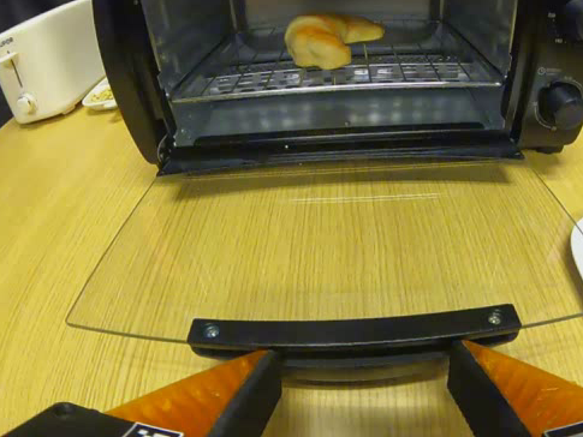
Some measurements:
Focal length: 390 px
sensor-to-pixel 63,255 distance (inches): 10.2
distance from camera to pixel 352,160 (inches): 10.5
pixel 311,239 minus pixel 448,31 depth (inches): -3.4
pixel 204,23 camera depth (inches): 12.1
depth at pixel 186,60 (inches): 11.2
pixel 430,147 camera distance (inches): 10.0
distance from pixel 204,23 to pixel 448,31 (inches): 9.6
